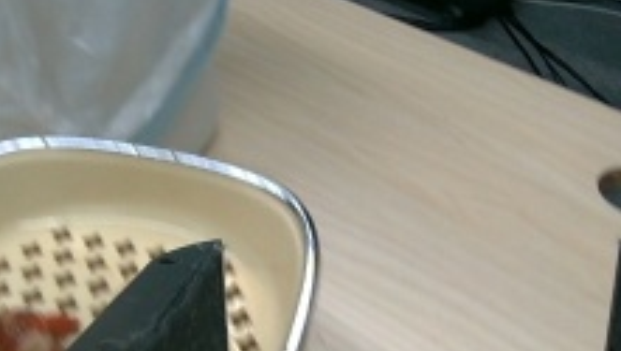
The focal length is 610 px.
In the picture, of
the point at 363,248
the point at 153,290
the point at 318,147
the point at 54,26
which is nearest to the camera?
the point at 153,290

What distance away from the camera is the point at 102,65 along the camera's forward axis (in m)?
0.296

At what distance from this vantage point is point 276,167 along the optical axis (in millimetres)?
415

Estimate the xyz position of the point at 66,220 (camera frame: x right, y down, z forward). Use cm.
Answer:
(-8.9, 1.7, 23.1)

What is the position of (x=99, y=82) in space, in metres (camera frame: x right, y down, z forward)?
(-0.097, -0.042, 0.299)

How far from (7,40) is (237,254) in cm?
13.8

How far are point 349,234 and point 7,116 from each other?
18.7 centimetres

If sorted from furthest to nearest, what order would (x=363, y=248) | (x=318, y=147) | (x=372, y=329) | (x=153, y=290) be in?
(x=318, y=147)
(x=363, y=248)
(x=372, y=329)
(x=153, y=290)

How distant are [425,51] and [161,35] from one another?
27.7 centimetres

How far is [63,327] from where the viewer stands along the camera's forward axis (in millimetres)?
197

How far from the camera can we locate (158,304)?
3.03 inches

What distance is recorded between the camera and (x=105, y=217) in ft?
0.756

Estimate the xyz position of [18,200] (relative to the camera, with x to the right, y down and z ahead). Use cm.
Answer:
(-10.3, 1.0, 22.7)

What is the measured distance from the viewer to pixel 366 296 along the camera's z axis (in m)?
0.330

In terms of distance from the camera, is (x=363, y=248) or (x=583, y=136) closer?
(x=363, y=248)

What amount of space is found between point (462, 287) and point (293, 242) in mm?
168

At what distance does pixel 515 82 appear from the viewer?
19.31 inches

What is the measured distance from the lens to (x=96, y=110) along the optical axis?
1.007ft

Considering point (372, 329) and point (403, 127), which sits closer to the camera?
point (372, 329)

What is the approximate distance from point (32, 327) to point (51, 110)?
0.126 metres

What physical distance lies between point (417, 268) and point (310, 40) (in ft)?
0.876

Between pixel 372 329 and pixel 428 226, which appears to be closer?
pixel 372 329

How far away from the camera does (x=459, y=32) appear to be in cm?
180.5
